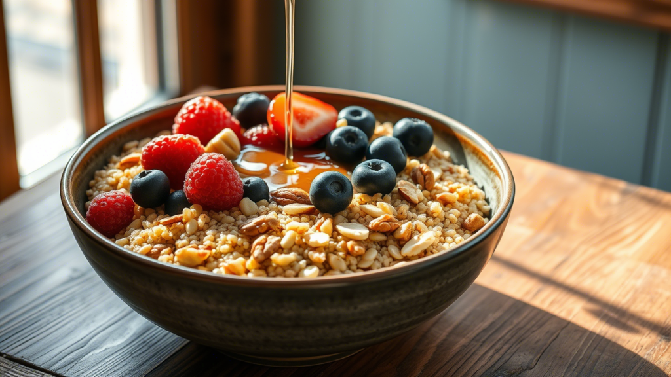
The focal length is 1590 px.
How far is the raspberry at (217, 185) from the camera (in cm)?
59.3
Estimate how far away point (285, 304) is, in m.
0.592
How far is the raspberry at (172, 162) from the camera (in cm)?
61.7
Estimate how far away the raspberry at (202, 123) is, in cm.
65.1
